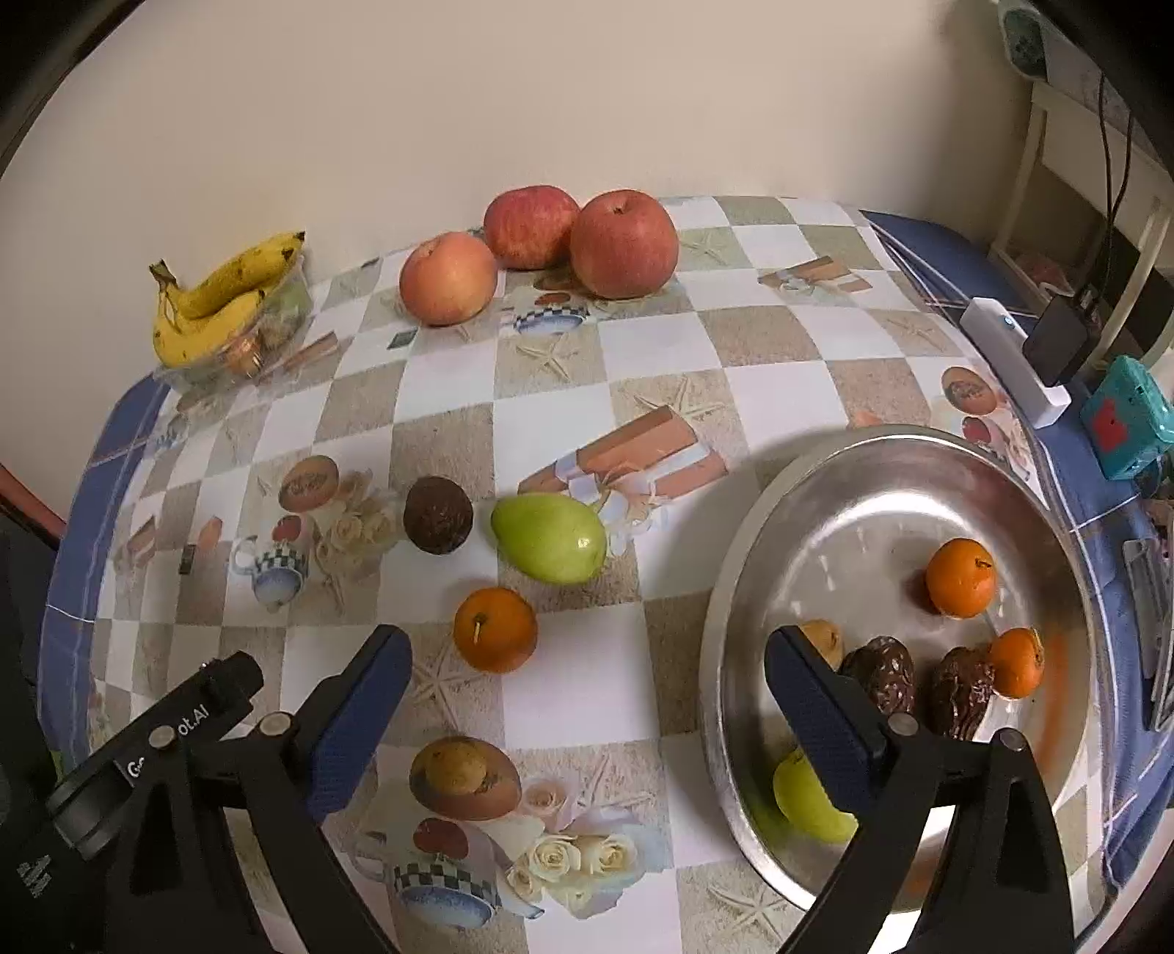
Determine the physical width of the green fruit at pixel 548,534. (Unit: m) No need to be exact. Tell me briefly.
Answer:
Roughly 0.05 meters.
For the log: distance between the steel bowl at pixel 837,541 and the green fruit at pixel 548,534 in m? No need to be exact. Tell me briefly.
Answer:
About 0.14 meters apart.
Tell me the distance from the viewpoint to the steel bowl at pixel 837,541. (Unit: m) No need to be exact. Tell me briefly.
Answer:
0.20 meters from the camera.
